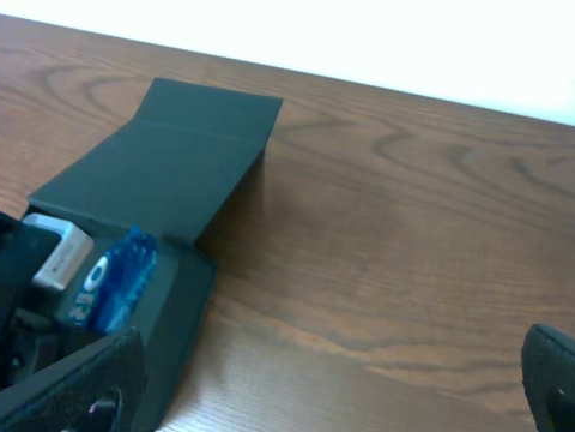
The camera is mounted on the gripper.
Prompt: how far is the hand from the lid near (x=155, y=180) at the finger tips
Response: ~0.425 meters

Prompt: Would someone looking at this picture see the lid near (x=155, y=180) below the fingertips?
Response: no

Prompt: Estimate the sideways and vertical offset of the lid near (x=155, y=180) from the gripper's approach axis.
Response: left 0.208 meters, then down 0.083 meters

